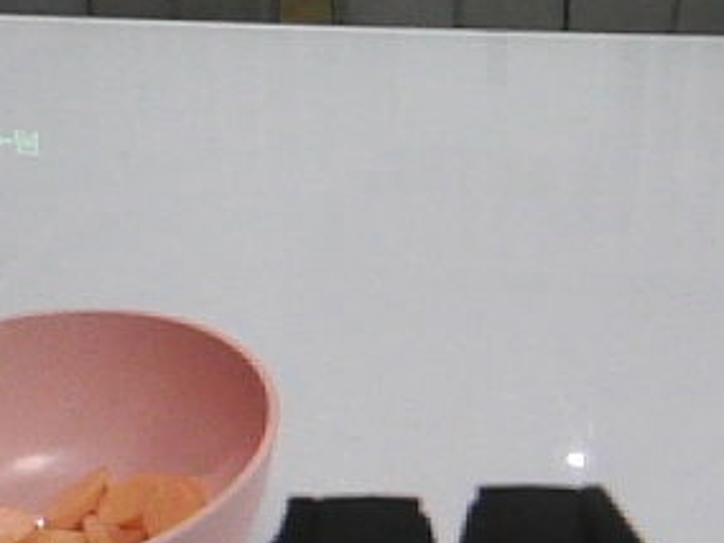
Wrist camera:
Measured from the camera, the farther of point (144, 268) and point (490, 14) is point (490, 14).
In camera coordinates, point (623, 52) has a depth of 86 centimeters.
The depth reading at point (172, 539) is 31 centimeters.
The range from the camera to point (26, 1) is 139 centimeters.
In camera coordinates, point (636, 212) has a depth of 62 centimeters.
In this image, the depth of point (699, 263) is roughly 57 centimeters.
